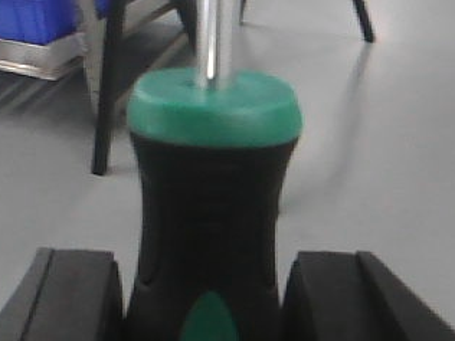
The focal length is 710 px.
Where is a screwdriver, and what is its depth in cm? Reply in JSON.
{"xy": [216, 128], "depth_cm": 9.9}
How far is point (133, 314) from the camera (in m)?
0.156
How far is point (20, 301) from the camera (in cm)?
9.9
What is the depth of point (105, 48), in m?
1.762
